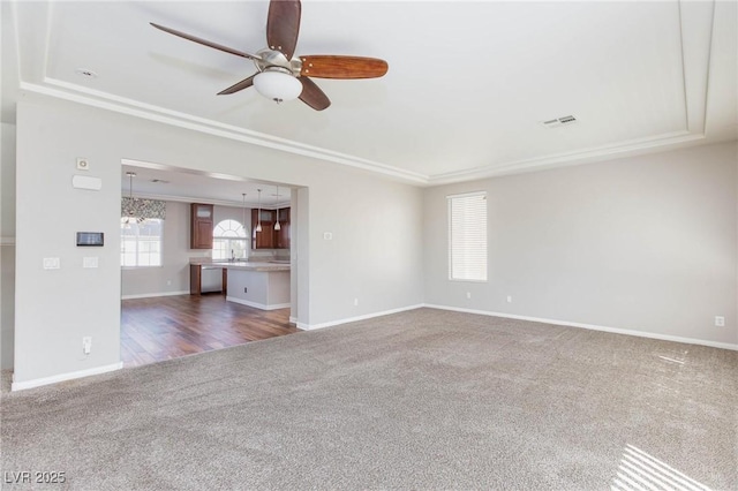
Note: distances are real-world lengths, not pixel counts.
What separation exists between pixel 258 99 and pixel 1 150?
272 cm

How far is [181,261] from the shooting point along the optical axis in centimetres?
942

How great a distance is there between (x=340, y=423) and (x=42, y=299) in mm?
3022

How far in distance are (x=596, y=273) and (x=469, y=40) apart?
14.3 ft

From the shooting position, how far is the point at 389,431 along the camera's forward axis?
7.81ft

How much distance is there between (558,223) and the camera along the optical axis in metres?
5.59

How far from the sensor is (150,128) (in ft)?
12.3

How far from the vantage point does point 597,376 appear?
11.1ft

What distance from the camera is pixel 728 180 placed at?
4270mm

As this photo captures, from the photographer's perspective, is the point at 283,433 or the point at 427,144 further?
the point at 427,144

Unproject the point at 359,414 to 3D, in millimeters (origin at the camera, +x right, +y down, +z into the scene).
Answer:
(-74, 1283, 2631)

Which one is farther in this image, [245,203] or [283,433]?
[245,203]

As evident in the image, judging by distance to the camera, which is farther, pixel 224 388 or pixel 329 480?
pixel 224 388

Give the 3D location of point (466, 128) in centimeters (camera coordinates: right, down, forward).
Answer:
(114, -137, 407)

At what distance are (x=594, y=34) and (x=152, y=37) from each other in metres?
2.95

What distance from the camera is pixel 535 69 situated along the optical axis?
108 inches

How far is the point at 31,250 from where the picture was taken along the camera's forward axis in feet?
10.3

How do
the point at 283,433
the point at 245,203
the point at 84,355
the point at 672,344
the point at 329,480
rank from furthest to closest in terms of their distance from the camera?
1. the point at 245,203
2. the point at 672,344
3. the point at 84,355
4. the point at 283,433
5. the point at 329,480

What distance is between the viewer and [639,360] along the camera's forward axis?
385 cm

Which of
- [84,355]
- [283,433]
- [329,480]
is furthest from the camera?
[84,355]

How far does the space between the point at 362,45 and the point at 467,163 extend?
12.0 feet

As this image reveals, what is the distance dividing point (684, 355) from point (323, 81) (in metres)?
4.94

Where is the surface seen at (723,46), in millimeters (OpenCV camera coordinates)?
(2413, -1354, 2357)
